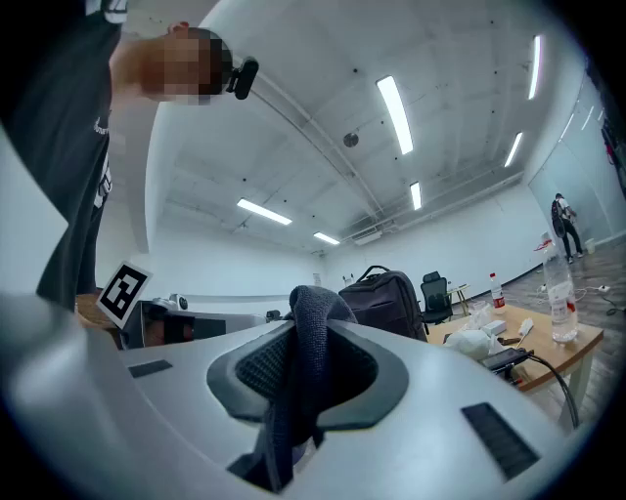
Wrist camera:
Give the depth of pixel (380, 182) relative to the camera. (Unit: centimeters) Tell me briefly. The depth is 343 centimetres.
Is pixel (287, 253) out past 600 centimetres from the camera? No
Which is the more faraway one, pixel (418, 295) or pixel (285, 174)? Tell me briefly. That would be pixel (418, 295).
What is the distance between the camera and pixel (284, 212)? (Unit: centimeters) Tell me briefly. The camera is 371 centimetres from pixel (284, 212).
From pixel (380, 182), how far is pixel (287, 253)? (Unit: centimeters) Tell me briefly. Close to 348 centimetres.
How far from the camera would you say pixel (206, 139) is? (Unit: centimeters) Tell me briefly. Looks like 170 centimetres.
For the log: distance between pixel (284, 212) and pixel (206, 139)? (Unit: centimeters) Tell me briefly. Estimated: 235 centimetres.
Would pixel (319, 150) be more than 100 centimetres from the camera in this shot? Yes
